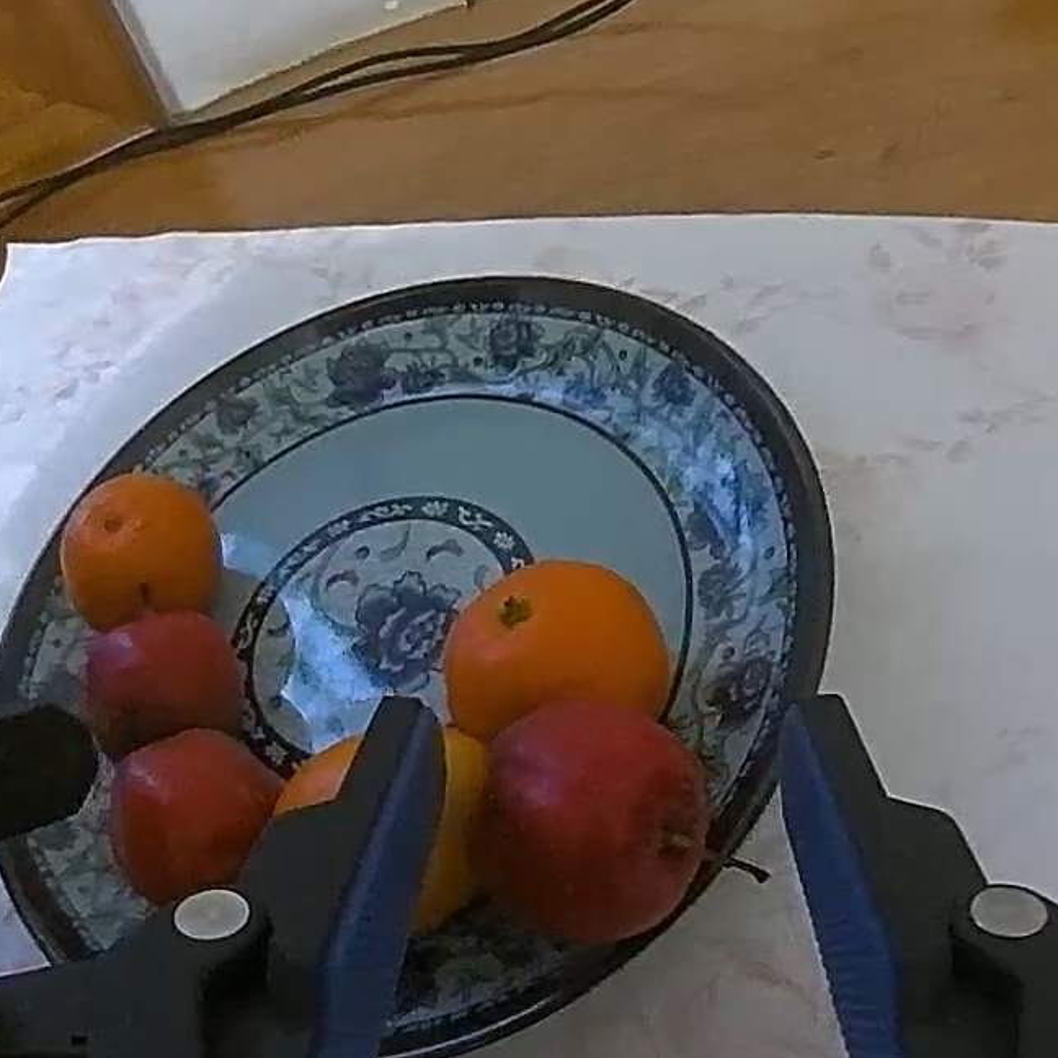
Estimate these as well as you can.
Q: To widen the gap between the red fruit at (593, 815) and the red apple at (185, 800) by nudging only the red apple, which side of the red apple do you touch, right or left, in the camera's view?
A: right
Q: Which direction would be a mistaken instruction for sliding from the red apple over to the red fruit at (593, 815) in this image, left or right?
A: left
